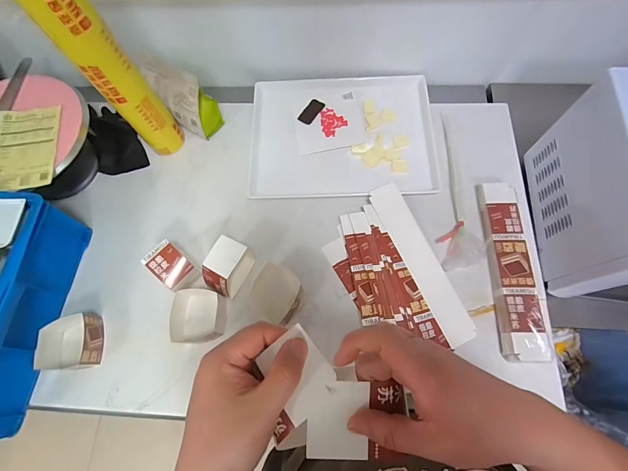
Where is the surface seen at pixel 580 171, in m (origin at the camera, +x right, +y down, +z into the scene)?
(0.468, -0.113, 0.569)

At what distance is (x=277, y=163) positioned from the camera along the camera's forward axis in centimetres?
76.3

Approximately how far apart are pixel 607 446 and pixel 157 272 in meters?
0.629

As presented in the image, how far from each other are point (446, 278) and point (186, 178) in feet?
2.071

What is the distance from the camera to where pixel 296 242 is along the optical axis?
700mm

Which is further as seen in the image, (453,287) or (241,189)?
(241,189)

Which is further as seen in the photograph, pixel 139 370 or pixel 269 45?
pixel 269 45

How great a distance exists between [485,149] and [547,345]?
432 millimetres

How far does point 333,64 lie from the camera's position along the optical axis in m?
0.820

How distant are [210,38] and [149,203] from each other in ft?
1.364

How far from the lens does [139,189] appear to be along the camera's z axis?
0.775 m

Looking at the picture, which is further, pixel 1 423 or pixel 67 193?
pixel 67 193

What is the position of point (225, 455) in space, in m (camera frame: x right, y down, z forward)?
(-0.059, 0.146, 0.215)

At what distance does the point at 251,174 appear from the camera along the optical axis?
0.754m

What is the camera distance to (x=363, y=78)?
81.7 cm

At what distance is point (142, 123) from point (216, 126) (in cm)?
16.5

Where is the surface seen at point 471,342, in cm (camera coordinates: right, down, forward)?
(29.3, 19.9, 60.3)

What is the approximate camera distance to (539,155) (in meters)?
0.674

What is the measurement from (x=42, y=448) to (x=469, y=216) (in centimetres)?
213.6

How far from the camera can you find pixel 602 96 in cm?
52.6

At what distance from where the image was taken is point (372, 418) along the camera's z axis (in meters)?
0.233
